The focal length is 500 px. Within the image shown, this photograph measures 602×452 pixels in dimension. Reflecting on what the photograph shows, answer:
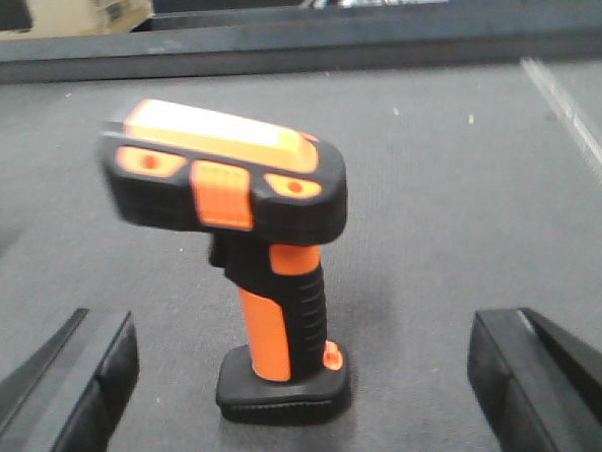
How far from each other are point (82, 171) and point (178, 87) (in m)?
0.26

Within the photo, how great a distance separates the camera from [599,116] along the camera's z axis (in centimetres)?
56.1

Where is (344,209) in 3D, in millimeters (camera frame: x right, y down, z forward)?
(19, -7, 222)

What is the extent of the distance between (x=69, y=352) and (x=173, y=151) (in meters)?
0.12

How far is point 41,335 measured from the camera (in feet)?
1.23

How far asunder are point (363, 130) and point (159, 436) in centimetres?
40.8

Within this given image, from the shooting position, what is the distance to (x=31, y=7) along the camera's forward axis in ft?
2.73

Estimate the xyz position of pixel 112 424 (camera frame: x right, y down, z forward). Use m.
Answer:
(-0.037, 0.039, 0.102)

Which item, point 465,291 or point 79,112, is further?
point 79,112

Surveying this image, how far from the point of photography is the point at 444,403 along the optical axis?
29.7cm

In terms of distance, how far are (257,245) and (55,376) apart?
5.81 inches

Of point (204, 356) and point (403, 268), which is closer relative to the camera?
point (204, 356)

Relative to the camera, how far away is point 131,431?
0.993 ft

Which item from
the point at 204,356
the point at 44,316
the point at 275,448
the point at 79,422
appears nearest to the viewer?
the point at 79,422

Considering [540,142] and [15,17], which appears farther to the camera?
[15,17]

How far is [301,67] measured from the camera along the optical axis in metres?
0.80

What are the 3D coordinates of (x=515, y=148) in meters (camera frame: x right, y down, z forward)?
(0.220, -0.080, 0.523)

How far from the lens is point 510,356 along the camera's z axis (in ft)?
0.32

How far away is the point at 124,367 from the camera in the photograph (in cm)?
10.5

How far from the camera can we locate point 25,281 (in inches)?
16.91

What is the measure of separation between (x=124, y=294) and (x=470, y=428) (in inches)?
10.49

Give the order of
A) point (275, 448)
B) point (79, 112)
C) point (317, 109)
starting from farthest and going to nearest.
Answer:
point (79, 112), point (317, 109), point (275, 448)

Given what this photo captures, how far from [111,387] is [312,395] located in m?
0.20
